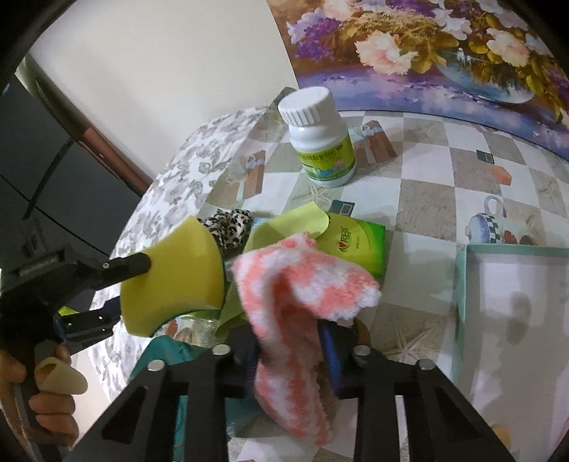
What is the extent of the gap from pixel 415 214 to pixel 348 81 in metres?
0.242

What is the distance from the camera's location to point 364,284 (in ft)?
0.296

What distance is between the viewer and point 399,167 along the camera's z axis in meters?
0.221

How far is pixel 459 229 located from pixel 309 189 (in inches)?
6.78

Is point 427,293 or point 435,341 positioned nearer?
point 435,341

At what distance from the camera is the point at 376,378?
5.6 centimetres

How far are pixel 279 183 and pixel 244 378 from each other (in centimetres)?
24.7

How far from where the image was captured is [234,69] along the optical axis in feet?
1.350

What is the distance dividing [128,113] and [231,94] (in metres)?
0.602

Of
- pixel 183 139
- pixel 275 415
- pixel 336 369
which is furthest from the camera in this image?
pixel 183 139

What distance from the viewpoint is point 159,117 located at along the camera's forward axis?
0.657 metres

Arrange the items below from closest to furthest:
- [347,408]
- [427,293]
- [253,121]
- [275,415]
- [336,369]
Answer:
1. [336,369]
2. [275,415]
3. [347,408]
4. [427,293]
5. [253,121]

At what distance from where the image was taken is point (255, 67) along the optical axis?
391 millimetres

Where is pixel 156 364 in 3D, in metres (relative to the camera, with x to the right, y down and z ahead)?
(-0.048, 0.048, 0.060)

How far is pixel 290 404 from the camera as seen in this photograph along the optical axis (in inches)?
3.57

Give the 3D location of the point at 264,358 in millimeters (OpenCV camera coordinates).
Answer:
(-10, 60, 92)

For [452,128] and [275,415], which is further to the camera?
[452,128]

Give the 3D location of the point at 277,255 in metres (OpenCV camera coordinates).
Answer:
(-0.003, 0.011, 0.103)

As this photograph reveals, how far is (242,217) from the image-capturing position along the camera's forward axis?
23.9 centimetres

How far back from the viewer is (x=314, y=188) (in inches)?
9.97

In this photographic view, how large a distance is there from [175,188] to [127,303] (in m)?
0.330

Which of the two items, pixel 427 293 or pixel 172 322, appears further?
pixel 172 322

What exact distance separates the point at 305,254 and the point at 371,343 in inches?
4.15
